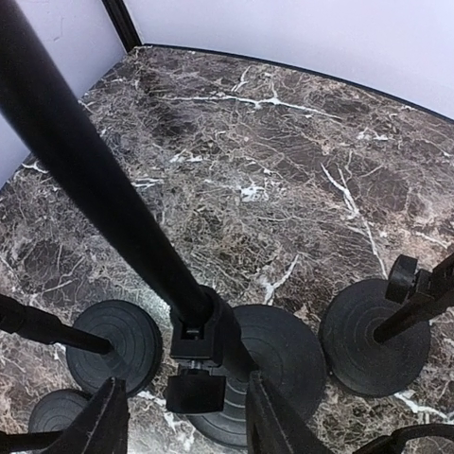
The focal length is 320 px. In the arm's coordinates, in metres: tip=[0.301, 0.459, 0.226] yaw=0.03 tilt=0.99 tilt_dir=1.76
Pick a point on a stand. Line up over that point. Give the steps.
Stand: at (113, 340)
Where the gripper would land: (187, 392)
Offset right in the image ≈ -0.124 m
Offset up in the image ≈ 0.055 m
Image right, in the arm's axes = (cos(yaw), sin(yaw)) = (cos(0.03), sin(0.03)) = (1.000, 0.030)
Image up, in the arm's axes = (-sin(yaw), cos(yaw)) = (-0.030, 1.000)
Move = offset right × image right + offset up × image up = -0.124 × (1.000, 0.030) + 0.055 × (-0.030, 1.000) = (-0.126, 0.051) m
Goal = tip + move = (0.301, 0.459) + (-0.126, 0.051) = (0.175, 0.510) m
Distance to move = √((-0.126)² + 0.051²) = 0.136 m
Already lined up (within 0.02 m)? 0.136 ≥ 0.02, so no
